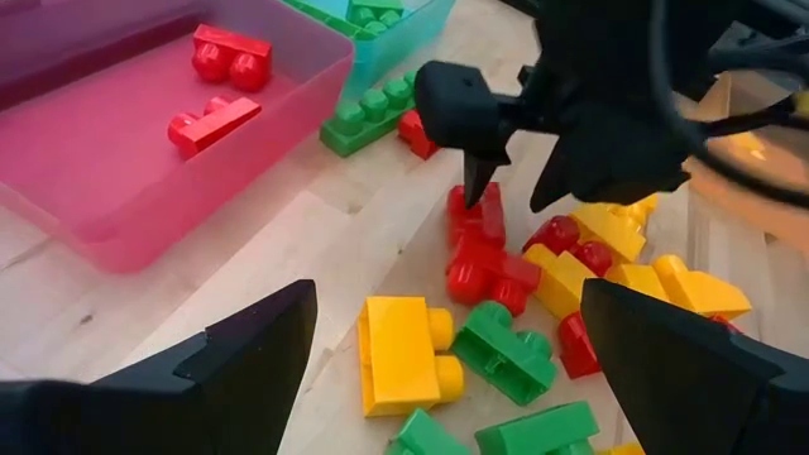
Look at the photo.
Operator: Would it be false to say the red block at column 231, row 56 is to the right of the long green block at column 363, row 120 from the camera's view?
Robot: yes
Operator: Which way do you tap the yellow block at column 698, row 291, right or left in this view, to close the gap between it and the red block at column 231, row 56?
Robot: left
Operator: To list the yellow block at column 698, row 291 ahead of the long green block at column 363, row 120 when naming things across the image from one edge to the other, which edge, right or left, do you begin at?
Robot: right
Operator: If a scanner read this picture from top to bottom, which of the long green block at column 363, row 120 or the yellow block at column 698, row 291 would get scanned last?
Robot: the yellow block
